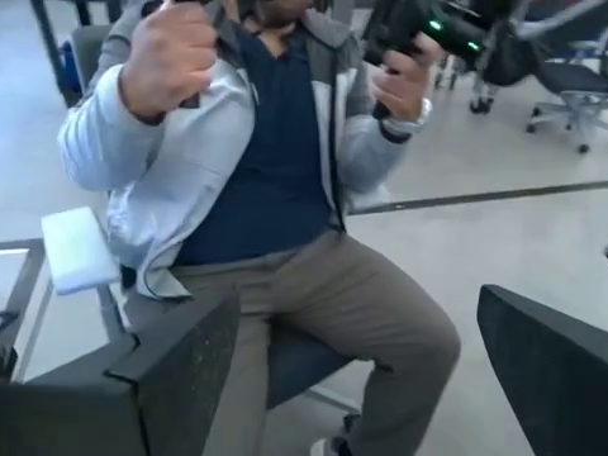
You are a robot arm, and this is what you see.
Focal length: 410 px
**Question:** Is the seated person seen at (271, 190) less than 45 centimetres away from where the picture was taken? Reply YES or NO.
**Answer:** NO

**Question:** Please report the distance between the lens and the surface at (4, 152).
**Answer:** The surface at (4, 152) sits 237 centimetres from the camera.

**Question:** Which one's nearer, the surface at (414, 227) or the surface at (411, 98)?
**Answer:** Between the surface at (414, 227) and the surface at (411, 98), the one more in the foreground is the surface at (411, 98).

